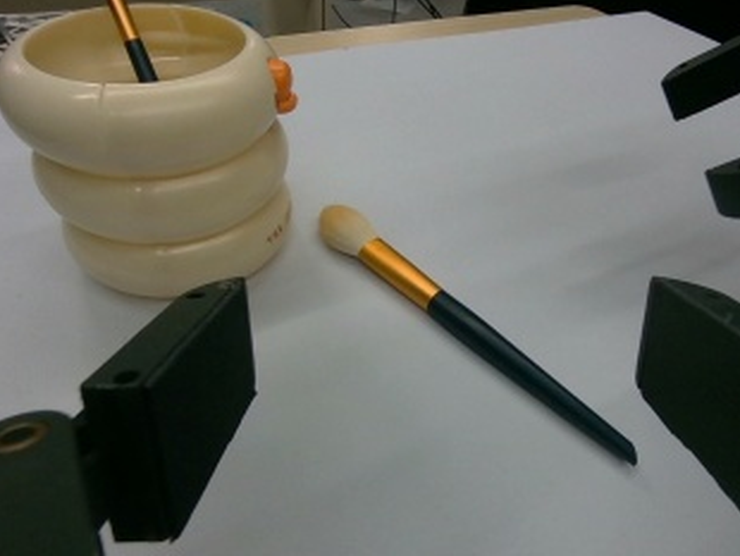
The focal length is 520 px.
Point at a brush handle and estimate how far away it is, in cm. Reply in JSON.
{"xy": [464, 323], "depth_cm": 22.9}
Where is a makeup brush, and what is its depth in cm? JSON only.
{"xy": [347, 230], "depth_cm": 26.1}
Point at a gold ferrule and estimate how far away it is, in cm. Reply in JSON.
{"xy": [378, 256], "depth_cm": 25.3}
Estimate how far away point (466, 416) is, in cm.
20.8
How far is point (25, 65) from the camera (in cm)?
17.6
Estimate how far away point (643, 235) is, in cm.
30.7
